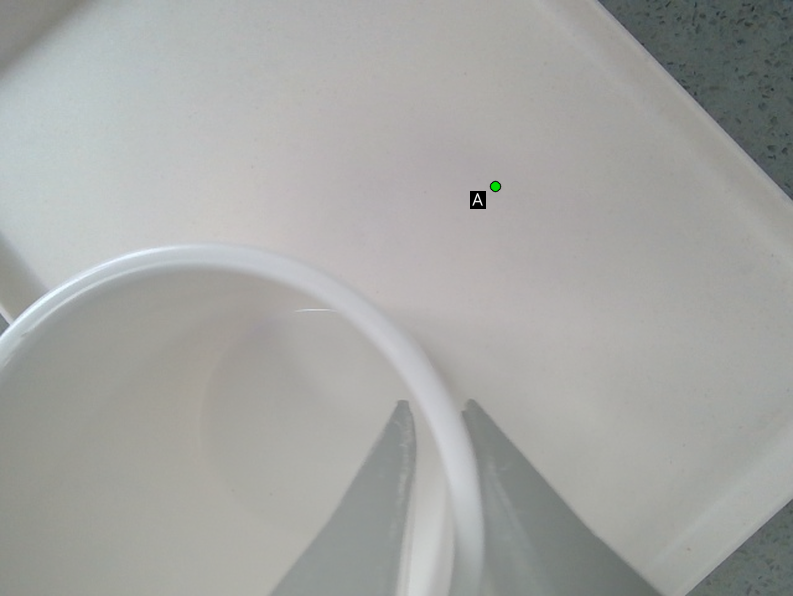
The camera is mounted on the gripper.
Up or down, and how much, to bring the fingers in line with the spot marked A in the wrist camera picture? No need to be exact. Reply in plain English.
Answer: Target offset 2 centimeters up.
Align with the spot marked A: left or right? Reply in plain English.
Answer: right
